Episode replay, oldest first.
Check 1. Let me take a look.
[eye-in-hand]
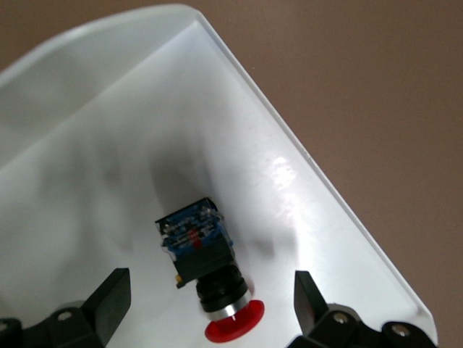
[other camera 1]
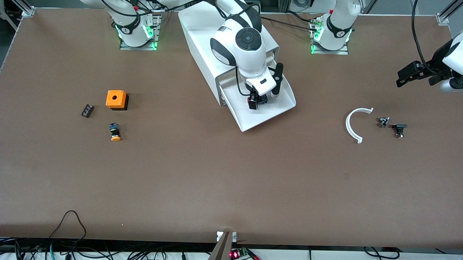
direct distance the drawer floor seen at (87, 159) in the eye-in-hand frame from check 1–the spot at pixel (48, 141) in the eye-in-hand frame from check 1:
29 millimetres.
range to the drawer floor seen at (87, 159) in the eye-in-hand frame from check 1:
193 millimetres.
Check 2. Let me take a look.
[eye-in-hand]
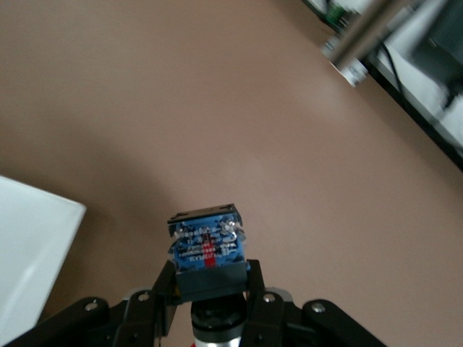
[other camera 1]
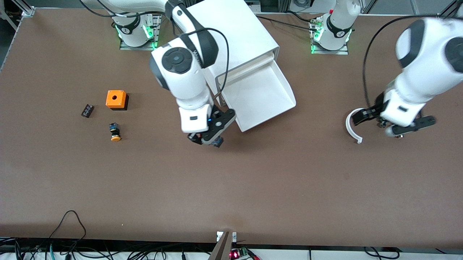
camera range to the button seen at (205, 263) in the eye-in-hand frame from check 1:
164 millimetres.
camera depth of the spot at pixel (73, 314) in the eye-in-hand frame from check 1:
107 millimetres.
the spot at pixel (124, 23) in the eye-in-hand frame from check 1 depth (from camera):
153 millimetres.
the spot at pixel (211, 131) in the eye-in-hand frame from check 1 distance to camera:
193 millimetres.
